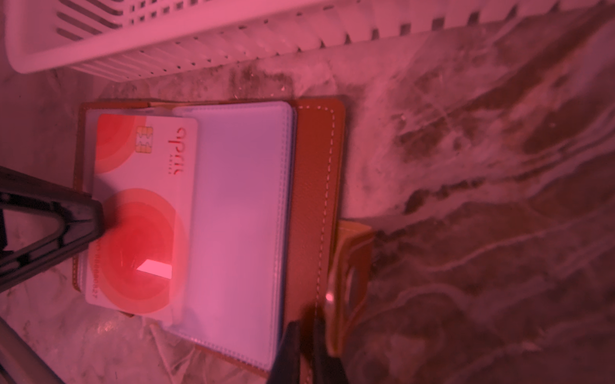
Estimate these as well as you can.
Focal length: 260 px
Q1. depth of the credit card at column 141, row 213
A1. 118 mm

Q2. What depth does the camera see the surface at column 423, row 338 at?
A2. 87 mm

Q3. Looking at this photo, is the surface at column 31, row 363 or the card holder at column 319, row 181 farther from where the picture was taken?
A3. the surface at column 31, row 363

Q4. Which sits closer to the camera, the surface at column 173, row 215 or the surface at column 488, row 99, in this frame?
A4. the surface at column 488, row 99

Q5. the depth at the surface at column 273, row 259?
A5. 96 mm

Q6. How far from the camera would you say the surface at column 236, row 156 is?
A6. 103 mm

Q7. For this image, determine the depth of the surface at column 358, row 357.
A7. 94 mm

